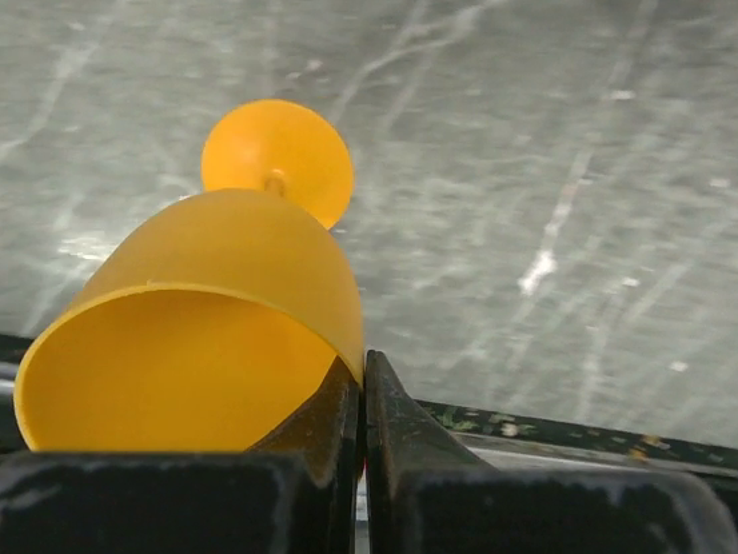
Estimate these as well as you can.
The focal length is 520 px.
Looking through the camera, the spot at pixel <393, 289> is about 14.6 inches away.
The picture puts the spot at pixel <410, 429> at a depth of 3.9 inches.
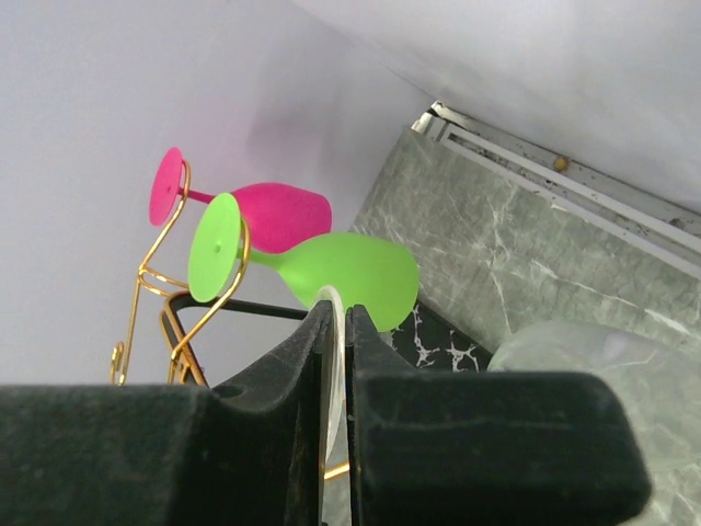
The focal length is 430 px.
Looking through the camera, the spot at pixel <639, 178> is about 13.8 inches away.
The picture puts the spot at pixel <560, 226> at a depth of 16.2 inches.
